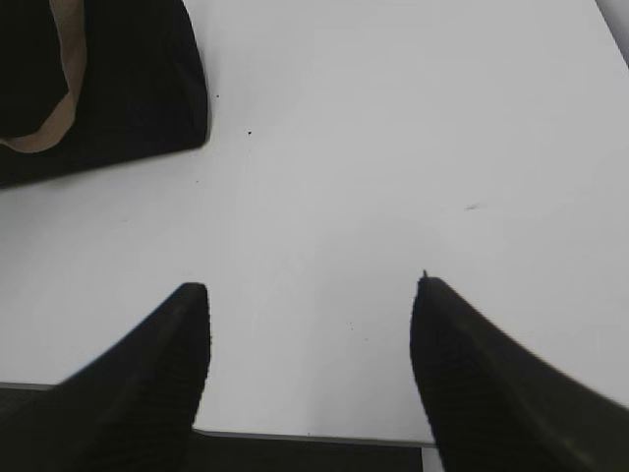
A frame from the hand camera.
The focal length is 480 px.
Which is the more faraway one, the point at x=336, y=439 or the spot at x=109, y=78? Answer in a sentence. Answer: The spot at x=109, y=78 is the more distant one.
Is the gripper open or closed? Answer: Open
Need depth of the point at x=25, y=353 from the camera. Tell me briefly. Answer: Somewhere near 36.4 centimeters.
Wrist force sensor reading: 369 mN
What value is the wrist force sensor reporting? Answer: 369 mN
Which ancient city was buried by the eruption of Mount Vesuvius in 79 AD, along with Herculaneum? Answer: Pompeii
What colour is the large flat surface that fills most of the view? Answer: White or light grey
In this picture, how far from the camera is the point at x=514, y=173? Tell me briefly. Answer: 42.5 centimeters, roughly.
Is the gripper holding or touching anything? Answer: No, there is nothing between the gripper's fingers.
